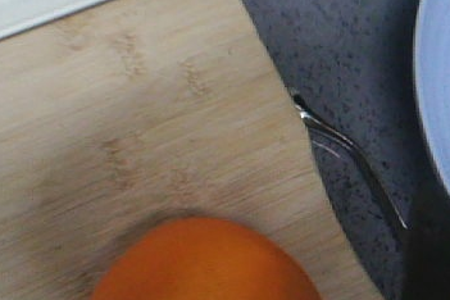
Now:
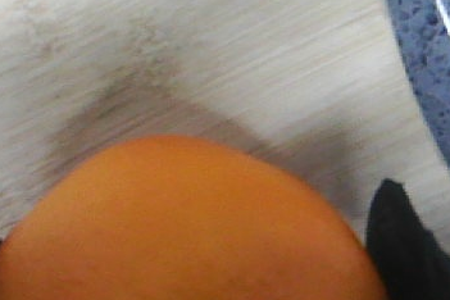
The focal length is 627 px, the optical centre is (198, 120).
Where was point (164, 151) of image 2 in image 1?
[197, 223]
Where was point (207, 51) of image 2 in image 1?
[216, 189]
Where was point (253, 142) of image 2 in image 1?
hidden
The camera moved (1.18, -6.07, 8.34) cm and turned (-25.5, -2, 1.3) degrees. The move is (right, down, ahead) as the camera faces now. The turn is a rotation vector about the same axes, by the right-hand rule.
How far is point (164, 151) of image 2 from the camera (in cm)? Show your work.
In image 1: (197, 223)
Lens distortion: small
Corrected for the turn = (197, 223) rotated by (25.5, 2, -1.3) degrees = (219, -62)
Shift in y = -62 − 151 = -213 px
Pixels from centre = -62 − 120 = -182 px
Depth = (focal length × move down − pixels from centre × move ahead) ÷ shift = (627 × (-6.07) − (-182) × 8.34) ÷ (-213) = (-3805.89 − (-1517.88)) ÷ (-213) = -2288.01 ÷ (-213) = 10.7 cm
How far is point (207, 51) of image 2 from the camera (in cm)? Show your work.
In image 1: (216, 189)
Lens distortion: small
Corrected for the turn = (216, 189) rotated by (25.5, 2, -1.3) degrees = (238, -99)
Shift in y = -99 − 51 = -150 px
Pixels from centre = -99 − 120 = -219 px
Depth = (focal length × move down − pixels from centre × move ahead) ÷ shift = (627 × (-6.07) − (-219) × 8.34) ÷ (-150) = (-3805.89 − (-1826.46)) ÷ (-150) = -1979.43 ÷ (-150) = 13.2 cm
